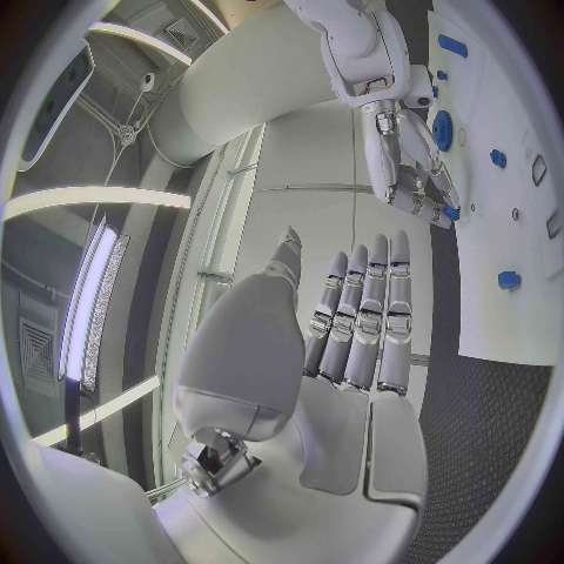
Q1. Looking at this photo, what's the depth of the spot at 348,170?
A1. 1.035 metres.

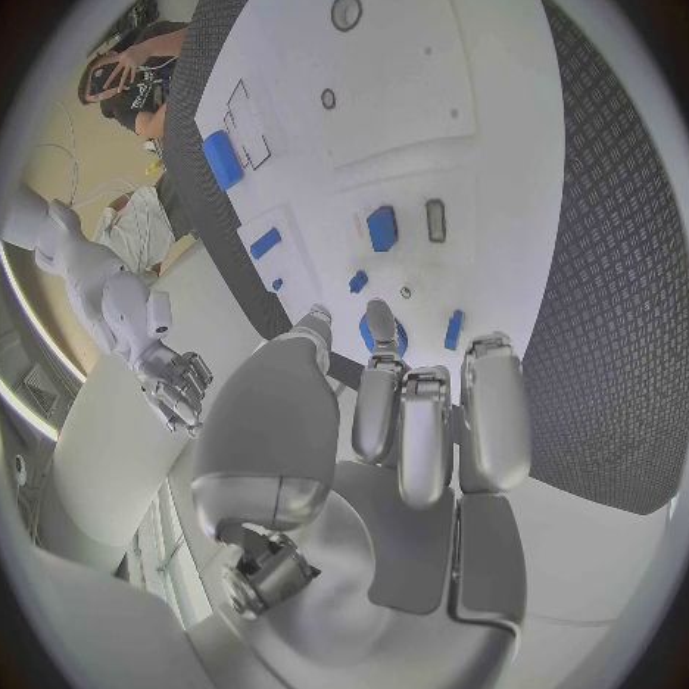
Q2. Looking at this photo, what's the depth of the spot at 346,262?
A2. 0.198 metres.

